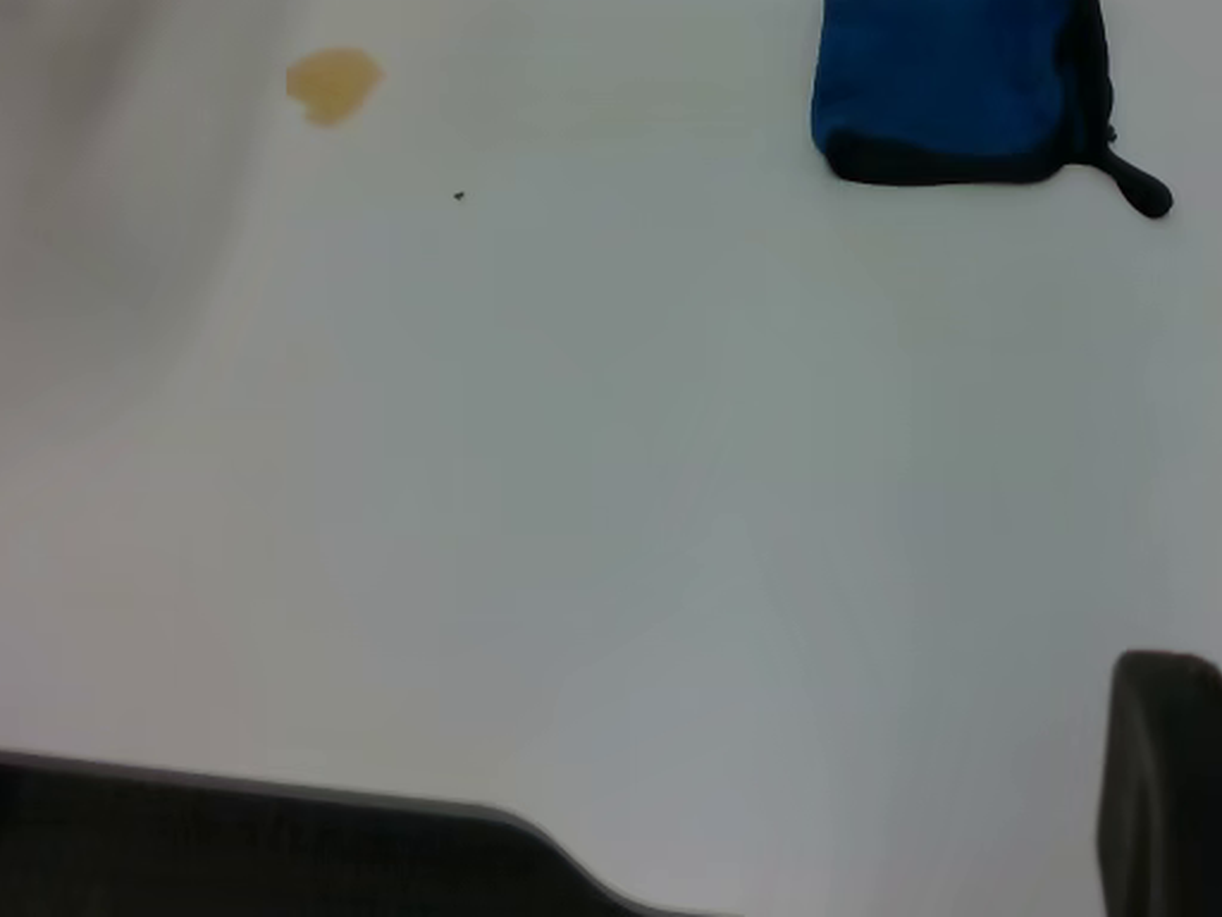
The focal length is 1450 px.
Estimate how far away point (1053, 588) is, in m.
0.503
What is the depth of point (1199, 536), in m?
0.513
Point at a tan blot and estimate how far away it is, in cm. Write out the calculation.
Location: (332, 82)
Edge pixels: (305, 104), (366, 54)
Size in the image = sqrt((366 - 305)^2 + (104 - 54)^2) = 79 px
Actual size ≈ 3.6 cm
Depth = focal length * actual size / size in the image = 1450 * 3.6 / 79 = 66.1 cm
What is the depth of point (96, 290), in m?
0.579
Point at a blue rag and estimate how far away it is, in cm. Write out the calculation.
Location: (953, 79)
Edge pixels: (820, 59), (1114, 93)
Size in the image = sqrt((1114 - 820)^2 + (93 - 59)^2) = 296 px
Actual size ≈ 12.5 cm
Depth = focal length * actual size / size in the image = 1450 * 12.5 / 296 = 61.2 cm
